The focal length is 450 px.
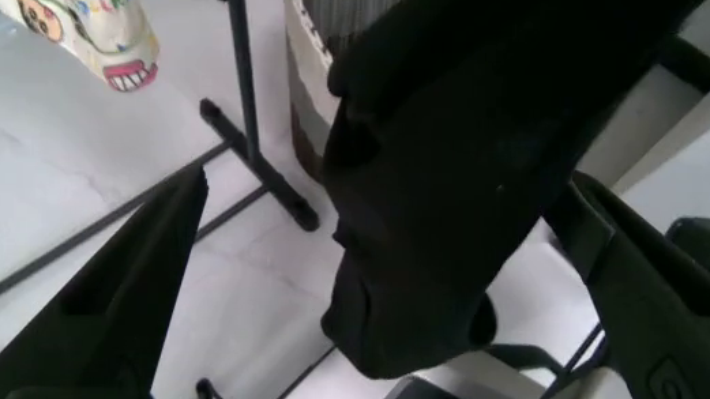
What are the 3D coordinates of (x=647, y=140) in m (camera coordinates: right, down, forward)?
(0.783, -0.157, 1.194)

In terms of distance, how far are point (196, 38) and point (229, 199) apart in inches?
19.42

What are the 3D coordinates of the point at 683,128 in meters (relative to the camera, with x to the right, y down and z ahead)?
(0.715, -0.155, 0.974)

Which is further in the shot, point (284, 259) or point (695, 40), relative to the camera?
point (695, 40)

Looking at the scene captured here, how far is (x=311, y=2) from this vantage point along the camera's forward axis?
0.86m

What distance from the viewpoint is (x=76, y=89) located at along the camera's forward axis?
100.9cm

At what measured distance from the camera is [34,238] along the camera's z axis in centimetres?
83.4

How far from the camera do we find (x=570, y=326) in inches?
36.47

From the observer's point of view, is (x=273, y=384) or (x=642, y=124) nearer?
(x=273, y=384)

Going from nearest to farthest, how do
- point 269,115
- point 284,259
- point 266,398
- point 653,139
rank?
point 266,398 < point 284,259 < point 269,115 < point 653,139

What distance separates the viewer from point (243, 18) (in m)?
0.62

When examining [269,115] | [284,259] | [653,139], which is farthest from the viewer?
[653,139]

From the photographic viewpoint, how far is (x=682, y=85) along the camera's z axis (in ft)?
4.29

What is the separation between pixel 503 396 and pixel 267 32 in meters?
1.03

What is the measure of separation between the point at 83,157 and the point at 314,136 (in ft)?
1.75

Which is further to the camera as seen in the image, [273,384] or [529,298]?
[529,298]

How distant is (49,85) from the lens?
3.292ft

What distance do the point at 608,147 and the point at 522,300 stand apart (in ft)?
1.71

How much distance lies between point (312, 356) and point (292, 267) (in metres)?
0.17

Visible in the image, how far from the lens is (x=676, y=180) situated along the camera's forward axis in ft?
2.93

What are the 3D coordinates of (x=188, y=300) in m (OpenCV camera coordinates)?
(-0.313, 0.190, 0.821)

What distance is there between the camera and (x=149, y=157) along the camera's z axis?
3.128 ft

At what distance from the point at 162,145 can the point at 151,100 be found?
13.5 centimetres
